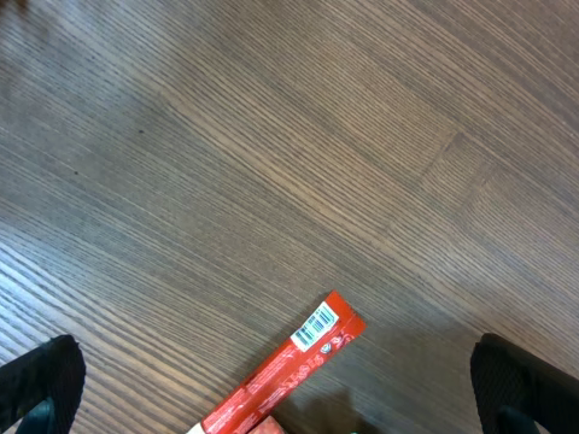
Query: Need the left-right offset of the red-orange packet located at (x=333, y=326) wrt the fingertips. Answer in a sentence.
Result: Measured sideways from the fingers, the position of the red-orange packet located at (x=333, y=326) is 3.5 centimetres to the right.
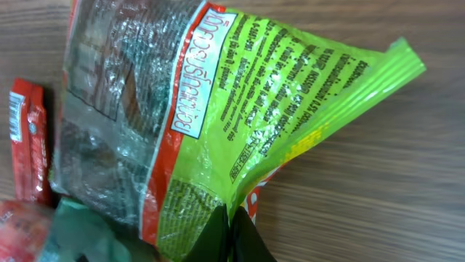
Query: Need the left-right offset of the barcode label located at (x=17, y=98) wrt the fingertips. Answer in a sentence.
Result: Measured sideways from the fingers, the position of the barcode label located at (x=17, y=98) is 14.8 centimetres to the left.
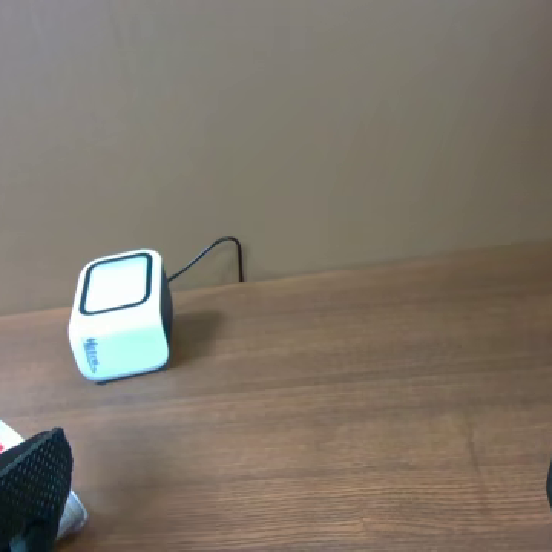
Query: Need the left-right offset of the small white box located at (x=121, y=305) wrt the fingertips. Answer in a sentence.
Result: Measured sideways from the fingers, the position of the small white box located at (x=121, y=305) is 18.7 centimetres to the left.
